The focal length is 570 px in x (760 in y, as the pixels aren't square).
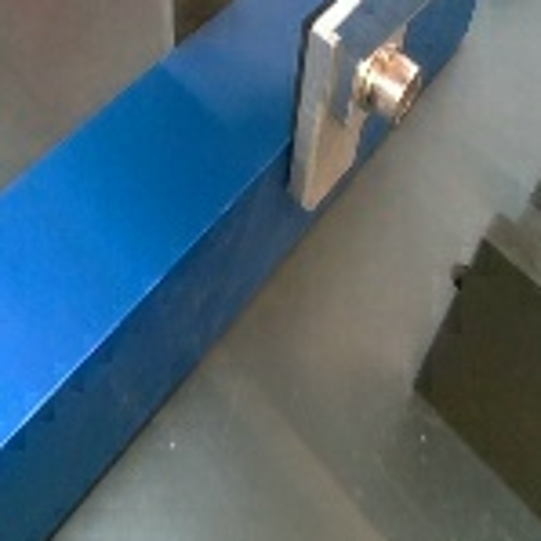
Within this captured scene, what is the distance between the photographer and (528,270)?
10.8 centimetres

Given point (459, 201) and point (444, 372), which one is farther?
point (459, 201)

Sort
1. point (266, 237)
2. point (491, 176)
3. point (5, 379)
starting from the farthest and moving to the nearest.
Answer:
point (491, 176) → point (266, 237) → point (5, 379)

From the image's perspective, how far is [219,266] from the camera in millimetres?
146

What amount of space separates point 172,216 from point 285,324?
40 millimetres

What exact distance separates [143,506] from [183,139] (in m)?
0.067

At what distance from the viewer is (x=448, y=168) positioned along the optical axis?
0.184 m

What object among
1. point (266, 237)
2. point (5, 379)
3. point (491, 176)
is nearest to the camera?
point (5, 379)

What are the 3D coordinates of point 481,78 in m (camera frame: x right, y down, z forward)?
(0.074, -0.051, 0.205)

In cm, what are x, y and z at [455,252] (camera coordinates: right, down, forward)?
(5.3, -0.4, 17.0)

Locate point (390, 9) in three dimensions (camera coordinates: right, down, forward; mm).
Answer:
(26, -43, 125)

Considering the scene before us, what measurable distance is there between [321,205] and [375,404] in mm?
46

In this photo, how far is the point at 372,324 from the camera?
0.515 feet

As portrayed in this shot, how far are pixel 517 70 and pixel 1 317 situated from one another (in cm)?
18.2

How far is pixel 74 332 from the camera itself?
0.116 meters

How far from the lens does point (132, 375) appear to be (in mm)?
134

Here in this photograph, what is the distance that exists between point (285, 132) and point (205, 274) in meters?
0.035

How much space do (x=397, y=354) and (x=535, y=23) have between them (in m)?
0.129

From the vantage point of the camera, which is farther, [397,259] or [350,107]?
[397,259]

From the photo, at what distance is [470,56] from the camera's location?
0.210 meters

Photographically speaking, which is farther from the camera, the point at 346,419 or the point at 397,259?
the point at 397,259

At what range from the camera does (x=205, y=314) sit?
0.151 m

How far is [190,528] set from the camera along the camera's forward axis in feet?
0.426
